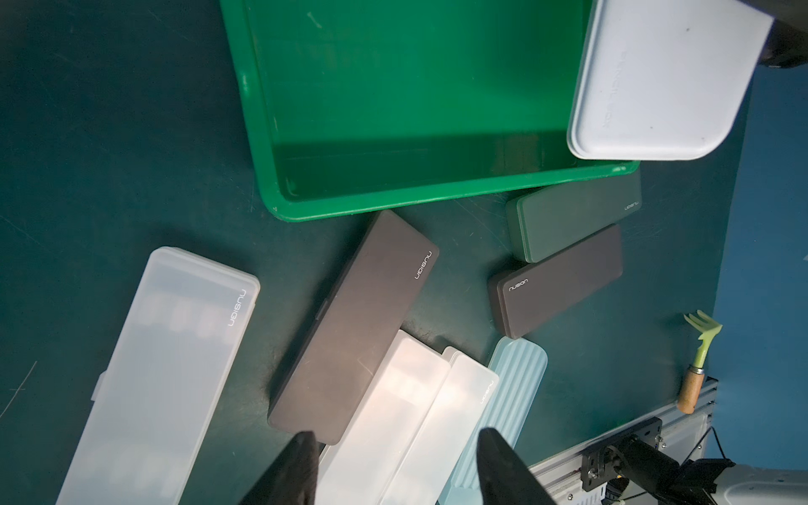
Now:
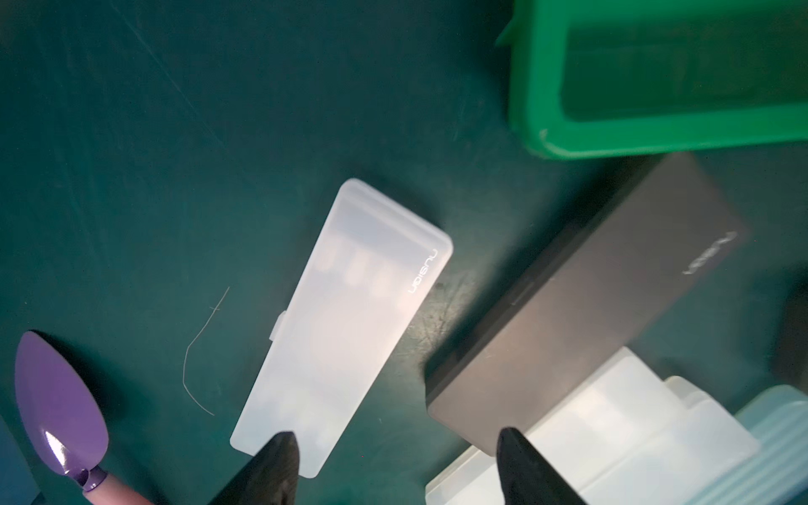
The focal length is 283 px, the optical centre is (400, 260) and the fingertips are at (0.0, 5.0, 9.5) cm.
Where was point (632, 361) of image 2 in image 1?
[408, 341]
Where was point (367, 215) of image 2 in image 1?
[181, 272]
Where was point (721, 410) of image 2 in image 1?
[471, 360]
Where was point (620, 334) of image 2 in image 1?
[393, 324]
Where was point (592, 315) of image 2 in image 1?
[371, 315]
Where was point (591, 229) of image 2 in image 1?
[352, 260]
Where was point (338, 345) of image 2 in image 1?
[169, 387]
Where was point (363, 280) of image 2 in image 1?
[187, 325]
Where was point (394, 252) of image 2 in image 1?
[211, 297]
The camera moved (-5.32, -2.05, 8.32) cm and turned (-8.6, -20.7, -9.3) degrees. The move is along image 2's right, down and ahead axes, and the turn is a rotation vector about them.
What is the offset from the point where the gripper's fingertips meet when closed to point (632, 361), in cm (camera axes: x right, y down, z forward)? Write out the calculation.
Match in image 1: (408, 341)
Lens distortion: small
With the camera's turn undone = (408, 341) rotated by (8.6, 20.7, 9.3) degrees = (503, 309)
Disparity in x = 503 - 632 = -129 px
Pixels from centre = 503 - 400 = 103 px
Depth = (focal length · move right - pixels from centre · move ahead) / disparity = (283 · (-5.32) - 103 · 8.32) / (-129) = (-1505.56 - 856.96) / (-129) = -2362.52 / (-129) = 18.3 cm
Right of the camera ≈ 15.0 cm
Down from the camera ≈ 6.1 cm
Offset = (right, down, depth) - fingertips = (15.0, 6.1, 18.3) - (0.0, 5.0, 9.5) = (15.0, 1.1, 8.8) cm
If I closed now, would that point be between the fingertips? no
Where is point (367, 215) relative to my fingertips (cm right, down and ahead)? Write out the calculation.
Match in image 1: (181, 272)
Lens distortion: small
With the camera's turn undone = (181, 272) rotated by (8.6, 20.7, 9.3) degrees = (315, 208)
Disparity in x = 315 - 367 = -52 px
Pixels from centre = 315 - 400 = -85 px
Depth = (focal length · move right - pixels from centre · move ahead) / disparity = (283 · (-5.32) - (-85) · 8.32) / (-52) = (-1505.56 - (-707.2)) / (-52) = -798.36 / (-52) = 15.4 cm
Right of the camera = (x - centre x) · depth / focal length = (367 - 400) · 15.4 / 283 = -1.8 cm
Down from the camera = (y - centre y) · depth / focal length = (215 - 260) · 15.4 / 283 = -2.4 cm
Offset = (right, down, depth) - fingertips = (-1.8, -2.4, 15.4) - (0.0, 5.0, 9.5) = (-1.8, -7.4, 5.9) cm
If I closed now, would that point be between the fingertips? no
